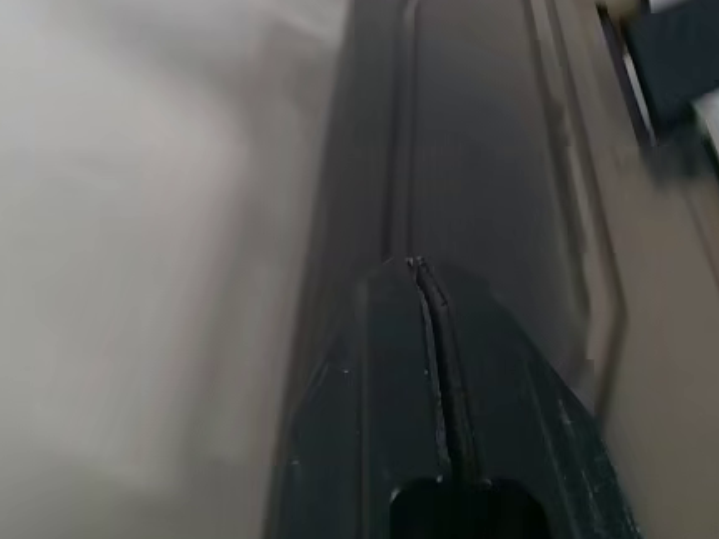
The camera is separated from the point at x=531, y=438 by 0.062 metres.
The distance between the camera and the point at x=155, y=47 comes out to 0.194 metres.
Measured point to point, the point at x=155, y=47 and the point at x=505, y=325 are 0.161 metres apart.
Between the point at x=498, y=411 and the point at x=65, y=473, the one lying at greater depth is the point at x=65, y=473.
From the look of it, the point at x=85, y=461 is 0.125 metres from the camera.
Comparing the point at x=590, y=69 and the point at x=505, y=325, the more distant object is the point at x=590, y=69.
